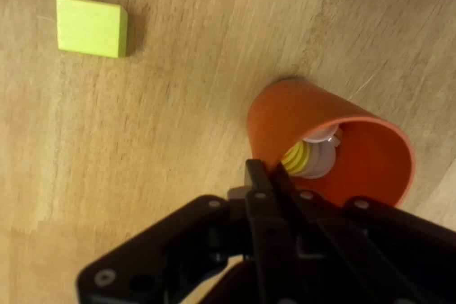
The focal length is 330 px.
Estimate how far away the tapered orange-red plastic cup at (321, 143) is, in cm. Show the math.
Actual size ≈ 10.0 cm
Endpoints: (249, 109), (409, 185)
Apparent size = √((409 − 249)² + (185 − 109)²) = 177 px
Depth = focal length × actual size ÷ apparent size = 330 × 10.0 ÷ 177 = 18.6 cm
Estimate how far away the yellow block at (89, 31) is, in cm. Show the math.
Actual size ≈ 2.8 cm
Endpoints: (87, 53), (94, 1)
Apparent size = √((94 − 87)² + (53 − 1)²) = 52 px
Depth = focal length × actual size ÷ apparent size = 330 × 2.8 ÷ 52 = 17.8 cm
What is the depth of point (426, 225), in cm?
10.8
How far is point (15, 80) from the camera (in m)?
0.222
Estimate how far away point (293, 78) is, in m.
0.228
